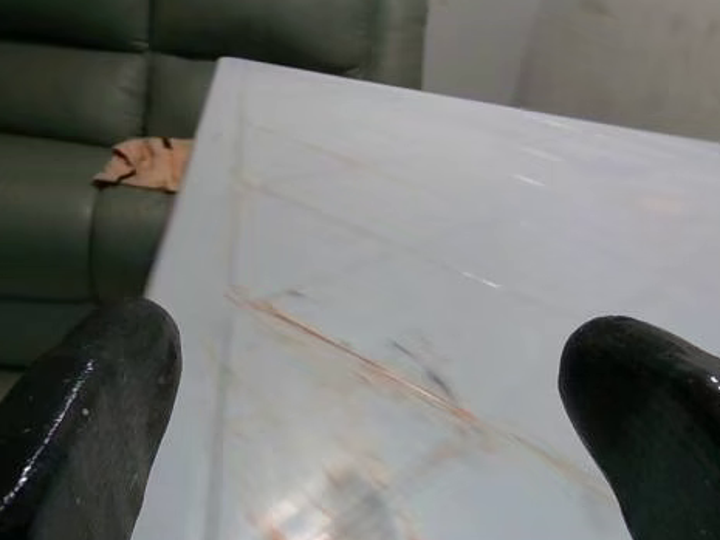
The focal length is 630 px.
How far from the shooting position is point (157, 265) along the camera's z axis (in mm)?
301

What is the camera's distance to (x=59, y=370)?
2.82 inches

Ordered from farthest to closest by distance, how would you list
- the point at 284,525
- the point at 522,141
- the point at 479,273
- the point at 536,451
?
the point at 522,141 > the point at 479,273 > the point at 536,451 > the point at 284,525

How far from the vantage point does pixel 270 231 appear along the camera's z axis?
0.361 metres

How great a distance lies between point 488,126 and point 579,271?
406 millimetres

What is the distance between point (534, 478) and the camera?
0.723ft

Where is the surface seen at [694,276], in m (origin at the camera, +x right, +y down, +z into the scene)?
(0.226, 0.004, 0.436)

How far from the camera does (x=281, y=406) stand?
0.737 feet

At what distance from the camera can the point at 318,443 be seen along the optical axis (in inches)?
8.37

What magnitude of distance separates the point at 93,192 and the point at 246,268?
2.772ft

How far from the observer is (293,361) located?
0.252 meters

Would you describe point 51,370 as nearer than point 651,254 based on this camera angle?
Yes

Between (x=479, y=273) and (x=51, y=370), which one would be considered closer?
(x=51, y=370)

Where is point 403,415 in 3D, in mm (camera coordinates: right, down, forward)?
(16, 55, 236)

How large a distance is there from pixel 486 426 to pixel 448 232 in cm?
19.5

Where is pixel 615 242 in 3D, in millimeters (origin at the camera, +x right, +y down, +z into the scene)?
(186, -20, 467)

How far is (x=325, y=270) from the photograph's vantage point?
13.07 inches

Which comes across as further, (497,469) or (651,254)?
(651,254)

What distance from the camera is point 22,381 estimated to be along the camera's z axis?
0.070 metres

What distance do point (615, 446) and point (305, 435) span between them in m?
0.139

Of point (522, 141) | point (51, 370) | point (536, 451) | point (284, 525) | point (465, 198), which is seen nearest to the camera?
point (51, 370)

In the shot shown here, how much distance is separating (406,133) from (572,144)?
0.763ft
